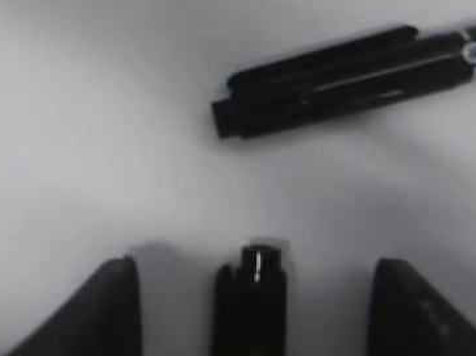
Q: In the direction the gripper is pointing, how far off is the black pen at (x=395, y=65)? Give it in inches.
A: 0.8 inches
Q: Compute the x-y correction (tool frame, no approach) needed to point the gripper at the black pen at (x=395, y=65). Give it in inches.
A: 1.1 inches right, then 1.6 inches up
